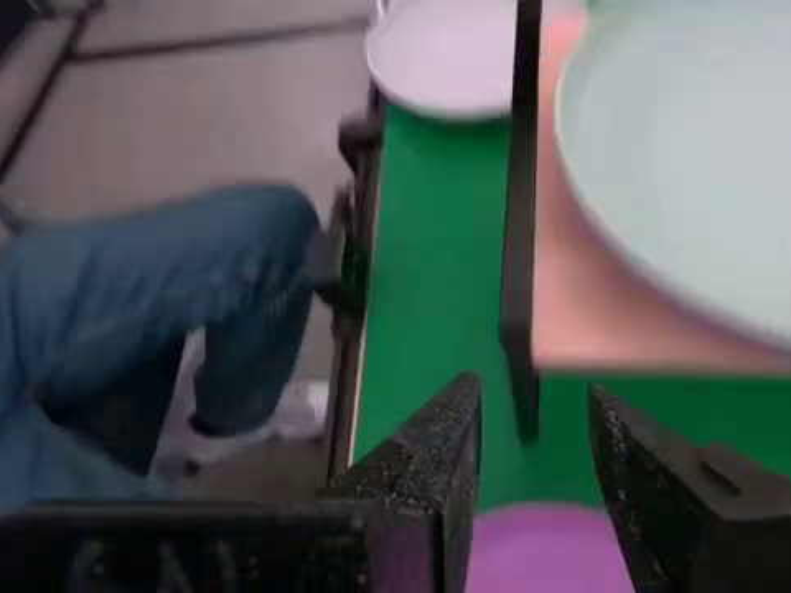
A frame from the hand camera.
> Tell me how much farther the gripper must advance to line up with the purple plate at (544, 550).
roughly 5.3 inches
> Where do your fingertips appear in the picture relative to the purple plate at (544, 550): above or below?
above
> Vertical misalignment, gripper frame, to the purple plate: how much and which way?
7.1 inches down
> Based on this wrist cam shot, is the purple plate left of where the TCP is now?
no
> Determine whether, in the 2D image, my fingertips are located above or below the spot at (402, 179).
below
